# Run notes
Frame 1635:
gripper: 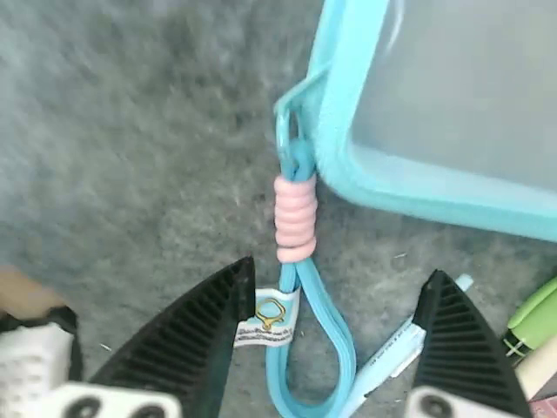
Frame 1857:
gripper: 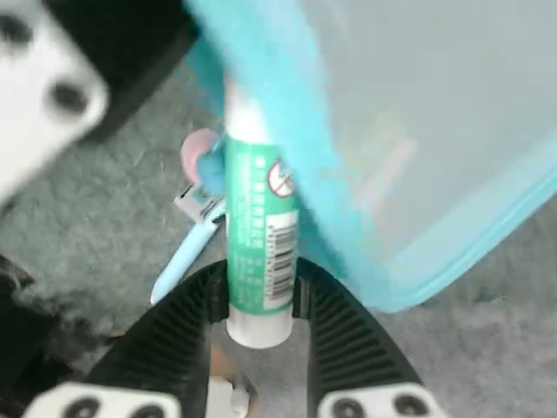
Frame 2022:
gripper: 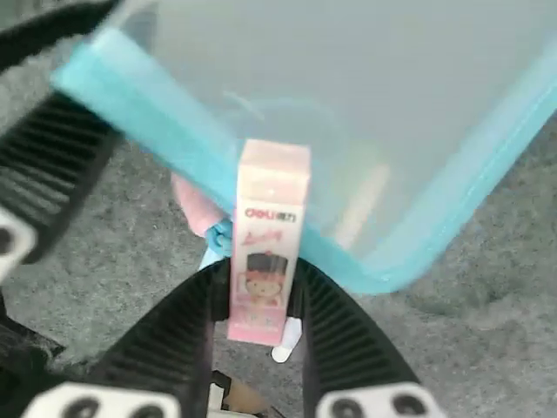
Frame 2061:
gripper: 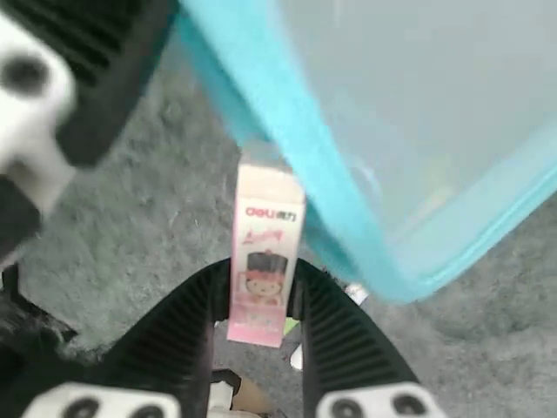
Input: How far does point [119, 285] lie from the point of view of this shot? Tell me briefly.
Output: It's 23.7 cm away.
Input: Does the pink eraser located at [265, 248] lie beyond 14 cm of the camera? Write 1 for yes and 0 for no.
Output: 0
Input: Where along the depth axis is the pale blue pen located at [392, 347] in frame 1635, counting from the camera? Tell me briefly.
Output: About 17.8 cm from the camera.
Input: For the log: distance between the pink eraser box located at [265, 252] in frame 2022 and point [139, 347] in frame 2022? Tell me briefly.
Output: Close to 4.1 cm.
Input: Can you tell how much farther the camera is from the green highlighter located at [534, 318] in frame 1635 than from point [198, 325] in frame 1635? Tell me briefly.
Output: Just about 6.4 cm.
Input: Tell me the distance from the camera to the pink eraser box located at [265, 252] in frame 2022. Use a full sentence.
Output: The pink eraser box located at [265, 252] in frame 2022 sits about 11.2 cm away.
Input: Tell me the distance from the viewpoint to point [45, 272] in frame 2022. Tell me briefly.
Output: Maybe 24.0 cm.
